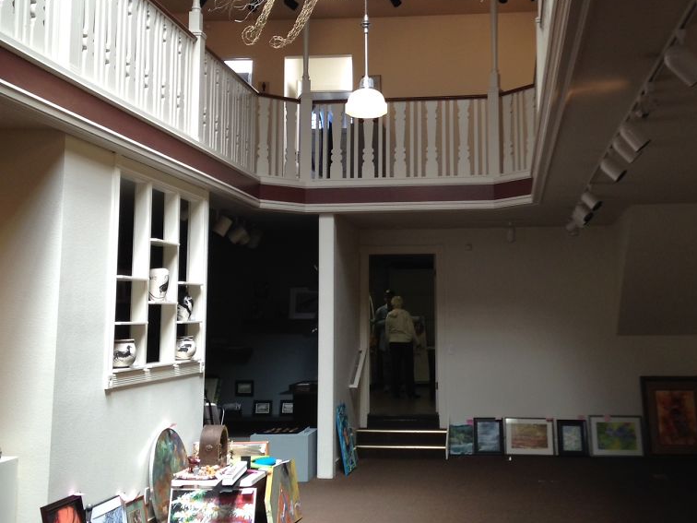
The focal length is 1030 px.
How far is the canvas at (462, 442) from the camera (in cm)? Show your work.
Endpoints: (460, 423), (460, 456)
True size ≈ 42.5 cm
Size in pixels = 456 - 423 = 33 px
Distance from the camera = focal length × true size / size in pixels = 1030 × 42.5 / 33 = 1326.5 cm
